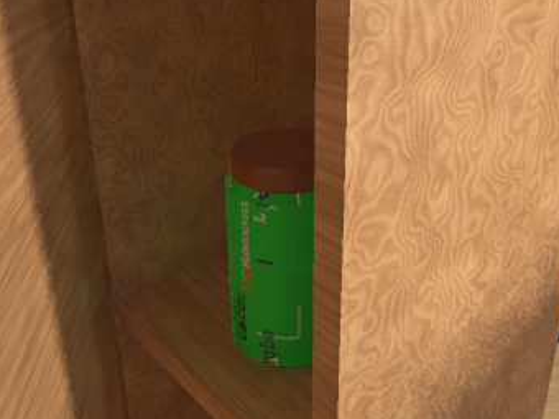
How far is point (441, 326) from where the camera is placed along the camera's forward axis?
0.324m

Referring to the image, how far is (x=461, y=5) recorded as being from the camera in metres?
0.248

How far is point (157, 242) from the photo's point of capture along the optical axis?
48.4 centimetres

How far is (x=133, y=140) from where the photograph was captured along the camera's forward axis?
1.445 ft

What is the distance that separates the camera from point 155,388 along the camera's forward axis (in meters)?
0.536

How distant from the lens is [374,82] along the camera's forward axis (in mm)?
231

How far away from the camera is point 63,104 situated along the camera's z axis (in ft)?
1.223
